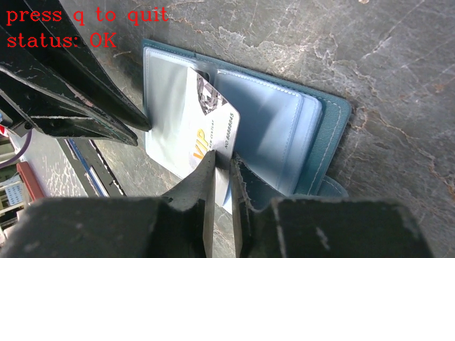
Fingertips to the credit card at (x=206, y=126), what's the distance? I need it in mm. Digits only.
22
